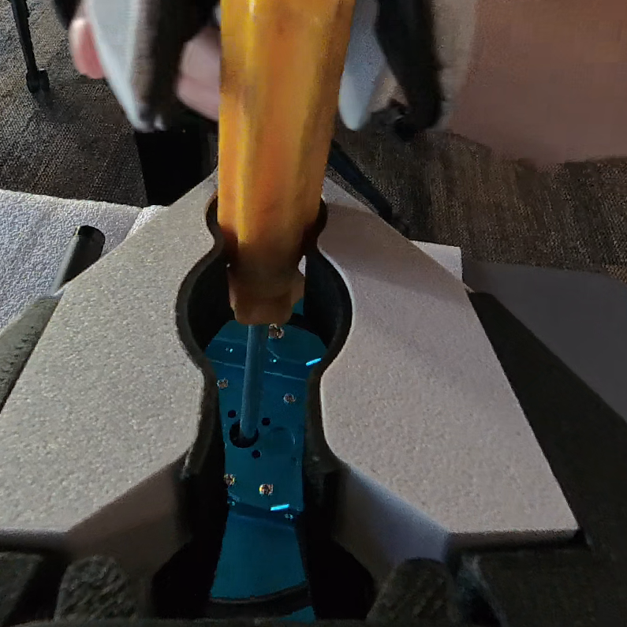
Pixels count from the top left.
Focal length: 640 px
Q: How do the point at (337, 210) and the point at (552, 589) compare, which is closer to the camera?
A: Between the point at (337, 210) and the point at (552, 589), the lens is nearest to the point at (552, 589).
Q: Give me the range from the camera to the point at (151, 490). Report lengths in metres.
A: From the lens, the point at (151, 490) is about 0.071 m away.
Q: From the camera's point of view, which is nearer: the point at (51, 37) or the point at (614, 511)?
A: Comparing how far the point at (51, 37) and the point at (614, 511) are from the camera, the nearer is the point at (614, 511).
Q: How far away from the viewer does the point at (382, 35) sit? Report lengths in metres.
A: The distance from the camera to the point at (382, 35) is 0.102 m.
